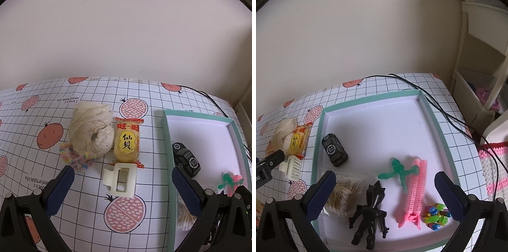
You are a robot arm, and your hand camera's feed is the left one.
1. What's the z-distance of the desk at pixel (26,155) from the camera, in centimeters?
I'd estimate 18.7 centimeters.
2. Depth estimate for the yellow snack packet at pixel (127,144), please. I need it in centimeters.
The yellow snack packet at pixel (127,144) sits about 18.7 centimeters away.
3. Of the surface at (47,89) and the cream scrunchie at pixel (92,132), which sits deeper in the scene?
My answer is the surface at (47,89).
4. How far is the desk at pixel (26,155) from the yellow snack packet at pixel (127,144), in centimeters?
I get 22.3 centimeters.
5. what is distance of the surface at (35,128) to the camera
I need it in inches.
That's 9.0 inches.
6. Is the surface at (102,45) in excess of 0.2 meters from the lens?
Yes
